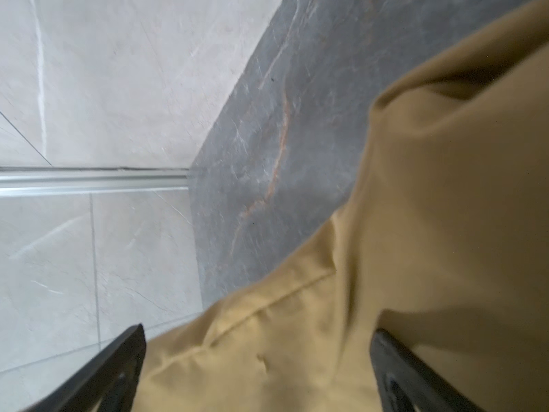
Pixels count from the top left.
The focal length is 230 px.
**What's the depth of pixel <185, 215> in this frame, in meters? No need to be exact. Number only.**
0.50

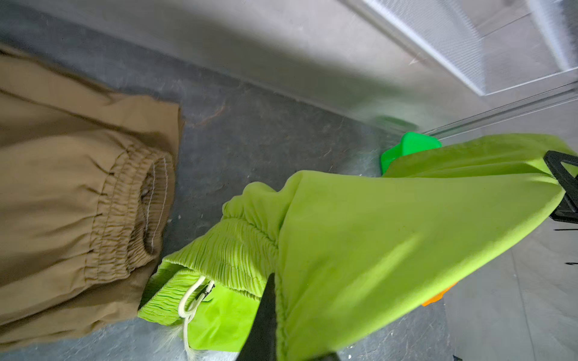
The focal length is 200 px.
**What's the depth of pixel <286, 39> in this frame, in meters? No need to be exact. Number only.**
0.37

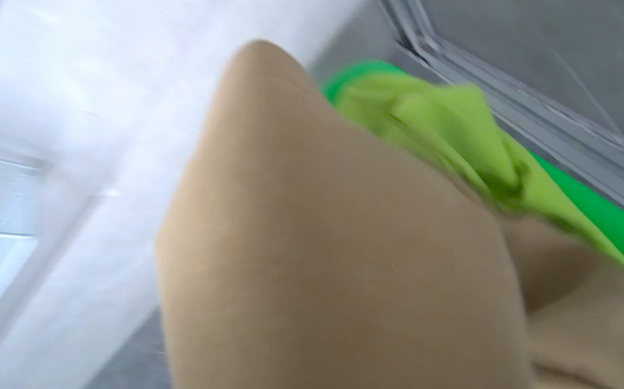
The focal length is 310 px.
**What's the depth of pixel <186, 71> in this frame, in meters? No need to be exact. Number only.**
0.37

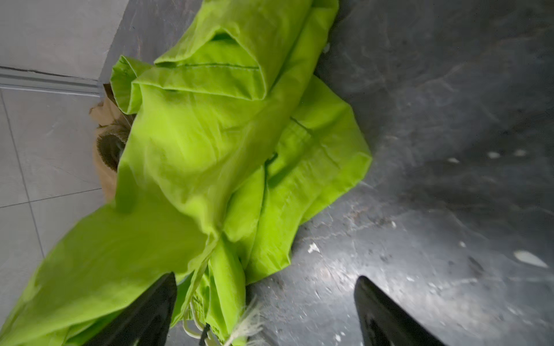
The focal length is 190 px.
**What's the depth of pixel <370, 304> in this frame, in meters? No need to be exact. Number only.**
0.08

